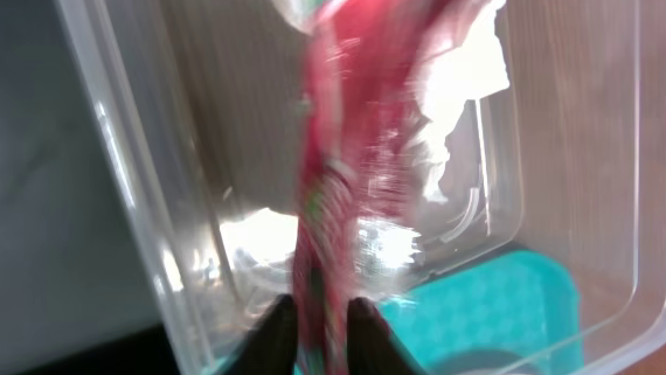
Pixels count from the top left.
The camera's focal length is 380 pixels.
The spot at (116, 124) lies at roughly one hundred seventy-six millimetres from the camera.
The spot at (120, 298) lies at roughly one hundred ninety-one millimetres from the camera.
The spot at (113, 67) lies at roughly one hundred seventy-two millimetres from the camera.
